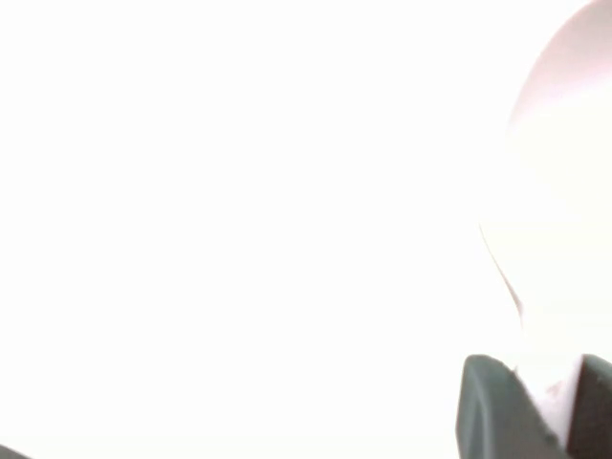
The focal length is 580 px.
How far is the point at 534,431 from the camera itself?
8.6 cm

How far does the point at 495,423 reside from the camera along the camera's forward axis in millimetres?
89

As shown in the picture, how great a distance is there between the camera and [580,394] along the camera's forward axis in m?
0.110

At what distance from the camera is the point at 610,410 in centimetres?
10.1

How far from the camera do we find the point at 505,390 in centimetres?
9.8
